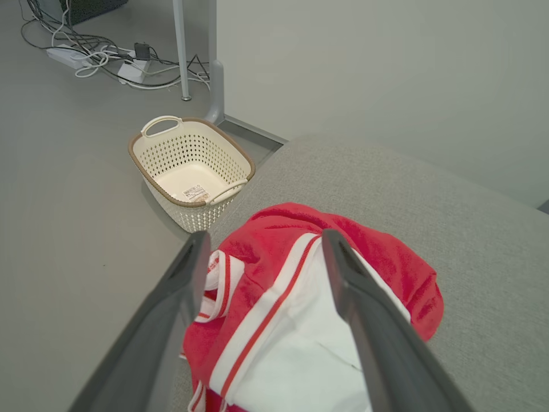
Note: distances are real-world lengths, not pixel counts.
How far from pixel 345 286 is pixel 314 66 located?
733 mm

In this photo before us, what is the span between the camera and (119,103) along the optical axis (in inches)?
41.08

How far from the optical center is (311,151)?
43.0cm

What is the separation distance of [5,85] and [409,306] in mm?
1496

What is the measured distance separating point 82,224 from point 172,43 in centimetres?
113.2

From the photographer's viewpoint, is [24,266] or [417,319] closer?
[417,319]

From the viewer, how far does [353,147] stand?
442 mm

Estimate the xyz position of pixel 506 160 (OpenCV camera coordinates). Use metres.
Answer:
(0.534, -0.105, 0.639)

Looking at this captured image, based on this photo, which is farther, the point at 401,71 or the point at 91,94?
the point at 91,94

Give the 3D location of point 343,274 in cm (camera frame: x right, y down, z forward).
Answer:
(2.0, 2.0, 8.2)

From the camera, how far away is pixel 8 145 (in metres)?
0.84

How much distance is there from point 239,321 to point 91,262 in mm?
638

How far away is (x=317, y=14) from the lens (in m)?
0.63

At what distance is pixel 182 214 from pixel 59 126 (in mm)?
642

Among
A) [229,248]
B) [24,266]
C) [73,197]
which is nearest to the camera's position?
[229,248]

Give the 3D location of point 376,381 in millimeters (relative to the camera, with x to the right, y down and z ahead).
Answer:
(22, 39, 60)

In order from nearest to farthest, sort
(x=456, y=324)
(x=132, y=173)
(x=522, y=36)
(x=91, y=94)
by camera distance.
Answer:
(x=456, y=324)
(x=522, y=36)
(x=132, y=173)
(x=91, y=94)

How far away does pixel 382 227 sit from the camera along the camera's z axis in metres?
0.32

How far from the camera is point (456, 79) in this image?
0.59 metres

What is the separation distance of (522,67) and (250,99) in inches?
25.15

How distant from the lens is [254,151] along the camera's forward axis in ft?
3.10

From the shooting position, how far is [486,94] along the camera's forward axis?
58.0 centimetres

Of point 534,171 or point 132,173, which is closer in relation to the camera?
point 534,171
